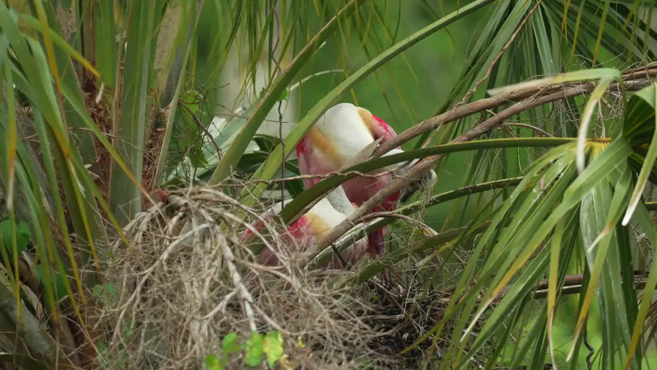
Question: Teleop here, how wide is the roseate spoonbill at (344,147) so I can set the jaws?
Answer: 0.26 m.

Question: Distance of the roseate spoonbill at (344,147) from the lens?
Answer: 2.49 m.

